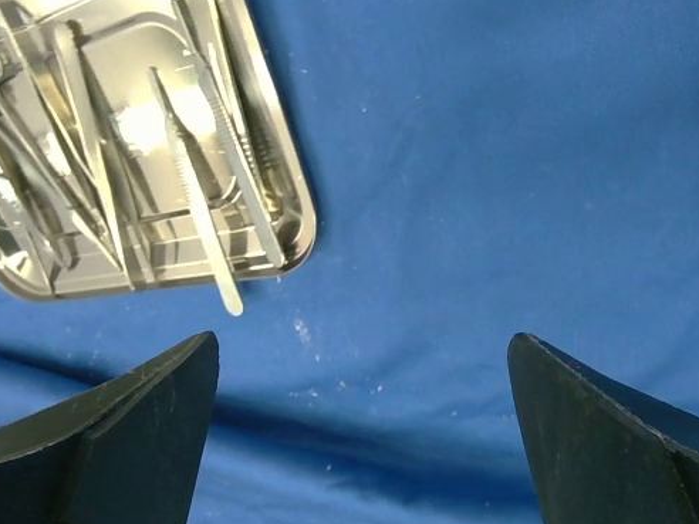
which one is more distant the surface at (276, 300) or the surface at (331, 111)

the surface at (276, 300)

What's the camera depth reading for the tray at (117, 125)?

280 millimeters

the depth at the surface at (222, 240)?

289 millimeters

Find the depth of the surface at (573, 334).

241 millimeters

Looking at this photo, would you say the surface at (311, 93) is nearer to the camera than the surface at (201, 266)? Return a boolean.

true

